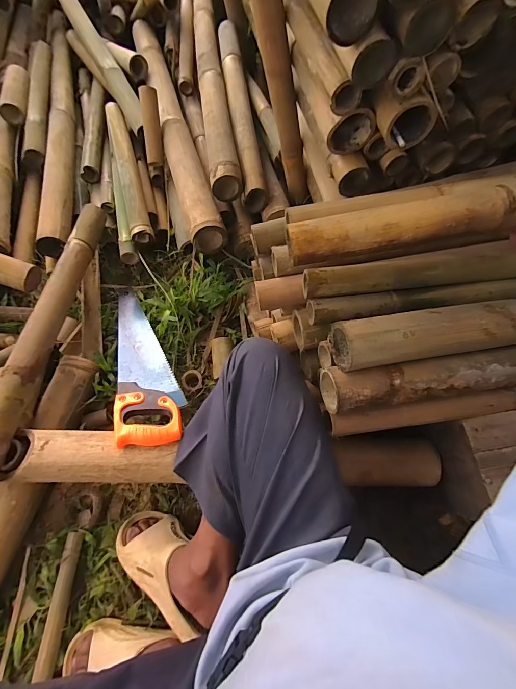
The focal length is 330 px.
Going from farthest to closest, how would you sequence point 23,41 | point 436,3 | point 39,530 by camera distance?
1. point 23,41
2. point 39,530
3. point 436,3

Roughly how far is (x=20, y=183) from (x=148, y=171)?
1.279ft

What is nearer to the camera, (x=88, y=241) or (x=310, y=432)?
(x=310, y=432)

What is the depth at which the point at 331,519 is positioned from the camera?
439 mm

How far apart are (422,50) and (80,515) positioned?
3.084 ft

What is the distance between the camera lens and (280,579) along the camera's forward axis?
1.237 feet

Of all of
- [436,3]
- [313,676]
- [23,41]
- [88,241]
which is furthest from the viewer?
[23,41]

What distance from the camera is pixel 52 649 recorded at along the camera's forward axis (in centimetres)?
55.5

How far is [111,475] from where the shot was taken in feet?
1.880

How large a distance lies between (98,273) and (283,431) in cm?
72.3

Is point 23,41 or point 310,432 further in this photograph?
point 23,41

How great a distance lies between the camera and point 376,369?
46.6 cm

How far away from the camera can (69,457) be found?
570 mm

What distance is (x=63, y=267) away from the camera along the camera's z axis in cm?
75.2

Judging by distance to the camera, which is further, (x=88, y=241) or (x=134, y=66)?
(x=134, y=66)

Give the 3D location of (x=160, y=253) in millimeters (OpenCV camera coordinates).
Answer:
(-261, -244, 885)

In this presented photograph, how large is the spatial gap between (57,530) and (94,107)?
47.97 inches

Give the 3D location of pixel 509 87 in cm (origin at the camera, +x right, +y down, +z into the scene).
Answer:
(41.0, -41.9, 53.7)

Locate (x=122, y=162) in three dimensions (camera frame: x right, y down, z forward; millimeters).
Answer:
(-378, -508, 918)

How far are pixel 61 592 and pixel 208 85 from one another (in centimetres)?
130.5

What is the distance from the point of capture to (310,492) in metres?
0.450

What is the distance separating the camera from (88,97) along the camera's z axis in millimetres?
1137

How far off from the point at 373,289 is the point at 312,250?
0.143 metres
